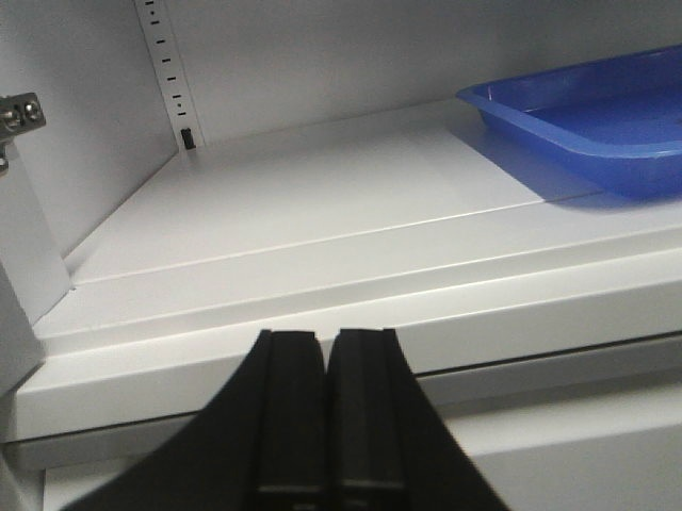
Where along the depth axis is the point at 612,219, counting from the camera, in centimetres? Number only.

24.1

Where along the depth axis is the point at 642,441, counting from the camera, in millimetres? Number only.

213

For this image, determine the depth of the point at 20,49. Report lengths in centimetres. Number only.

31.5

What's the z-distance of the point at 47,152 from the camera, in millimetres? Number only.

327

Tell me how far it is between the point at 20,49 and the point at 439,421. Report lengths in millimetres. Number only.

340

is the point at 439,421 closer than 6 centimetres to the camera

No.

